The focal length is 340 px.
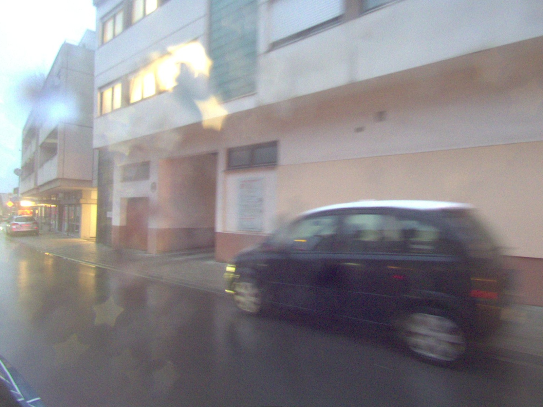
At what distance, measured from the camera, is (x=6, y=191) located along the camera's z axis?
46.8 meters

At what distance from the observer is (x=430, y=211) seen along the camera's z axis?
11.9 ft

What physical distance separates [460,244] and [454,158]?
11.5 feet

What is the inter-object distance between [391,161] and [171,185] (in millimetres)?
8827

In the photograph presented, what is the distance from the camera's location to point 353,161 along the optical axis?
7.54 metres

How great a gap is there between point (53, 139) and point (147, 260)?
17.2m

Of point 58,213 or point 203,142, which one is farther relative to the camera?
point 58,213

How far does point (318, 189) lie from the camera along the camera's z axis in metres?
8.11

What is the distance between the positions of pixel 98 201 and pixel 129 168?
528 centimetres

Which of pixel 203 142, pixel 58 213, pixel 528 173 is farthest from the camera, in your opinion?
pixel 58 213

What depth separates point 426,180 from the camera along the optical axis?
6516mm

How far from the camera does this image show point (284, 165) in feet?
28.8

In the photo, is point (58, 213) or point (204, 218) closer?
point (204, 218)

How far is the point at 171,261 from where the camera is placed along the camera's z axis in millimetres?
13112

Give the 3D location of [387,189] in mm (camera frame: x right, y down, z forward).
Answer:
(2415, -295, 7030)

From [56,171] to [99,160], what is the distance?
2.94 metres

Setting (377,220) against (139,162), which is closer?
(377,220)

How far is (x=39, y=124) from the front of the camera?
2830cm

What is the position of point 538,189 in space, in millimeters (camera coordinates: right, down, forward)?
(4271, -214, 5375)

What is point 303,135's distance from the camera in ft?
27.8

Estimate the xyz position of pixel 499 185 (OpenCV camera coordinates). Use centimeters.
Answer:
(389, -30, 574)

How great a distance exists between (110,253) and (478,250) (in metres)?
13.2

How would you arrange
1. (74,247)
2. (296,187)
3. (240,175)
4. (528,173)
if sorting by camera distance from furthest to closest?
1. (74,247)
2. (240,175)
3. (296,187)
4. (528,173)
